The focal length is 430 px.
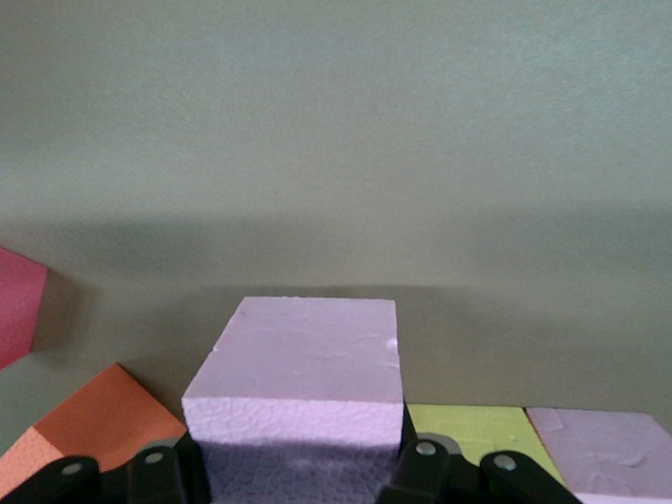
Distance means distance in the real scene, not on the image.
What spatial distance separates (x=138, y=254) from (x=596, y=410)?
26.3 centimetres

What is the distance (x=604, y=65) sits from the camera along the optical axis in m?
0.19

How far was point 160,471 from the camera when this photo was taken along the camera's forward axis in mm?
104

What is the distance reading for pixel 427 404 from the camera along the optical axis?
0.772 ft

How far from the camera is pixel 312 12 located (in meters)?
0.20

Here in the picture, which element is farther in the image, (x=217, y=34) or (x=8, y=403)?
(x=8, y=403)

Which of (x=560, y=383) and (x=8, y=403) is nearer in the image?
(x=560, y=383)

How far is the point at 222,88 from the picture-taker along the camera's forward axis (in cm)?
21.0

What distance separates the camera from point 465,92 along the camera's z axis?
19.8cm

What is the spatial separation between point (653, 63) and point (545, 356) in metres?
0.15

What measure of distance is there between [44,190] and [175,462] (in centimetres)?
19.4

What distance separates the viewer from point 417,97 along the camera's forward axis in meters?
0.20

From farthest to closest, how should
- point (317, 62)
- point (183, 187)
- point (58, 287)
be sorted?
point (58, 287) → point (183, 187) → point (317, 62)

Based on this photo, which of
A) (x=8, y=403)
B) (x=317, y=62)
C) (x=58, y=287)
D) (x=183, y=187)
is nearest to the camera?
(x=317, y=62)

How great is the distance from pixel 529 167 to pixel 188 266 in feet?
0.60

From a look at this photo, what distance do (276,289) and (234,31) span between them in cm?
13.0

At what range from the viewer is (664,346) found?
0.702 ft

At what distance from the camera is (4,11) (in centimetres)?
21.2

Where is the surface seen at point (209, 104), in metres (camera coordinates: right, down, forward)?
(-0.063, -0.074, 0.212)

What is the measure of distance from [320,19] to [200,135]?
81 mm

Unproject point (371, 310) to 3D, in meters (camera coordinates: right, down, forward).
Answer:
(0.013, 0.022, 0.160)

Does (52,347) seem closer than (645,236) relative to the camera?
No

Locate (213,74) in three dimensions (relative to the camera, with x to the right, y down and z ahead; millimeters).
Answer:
(-60, -88, 209)
